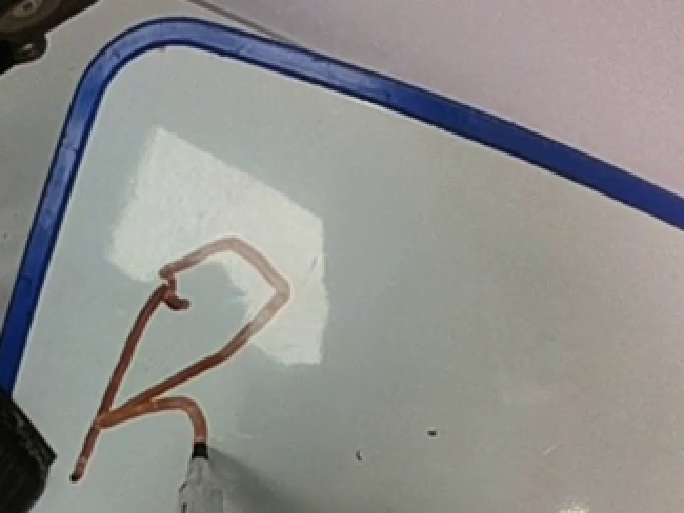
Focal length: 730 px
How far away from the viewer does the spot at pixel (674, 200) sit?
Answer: Maybe 13.0cm.
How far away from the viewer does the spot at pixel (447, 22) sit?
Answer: Maybe 57.8cm.
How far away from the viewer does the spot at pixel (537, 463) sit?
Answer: Maybe 13.6cm.
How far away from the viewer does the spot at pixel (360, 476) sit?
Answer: Maybe 13.7cm.
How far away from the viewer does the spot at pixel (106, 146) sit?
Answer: Maybe 13.2cm.
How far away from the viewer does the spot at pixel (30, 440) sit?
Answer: Maybe 13.6cm.
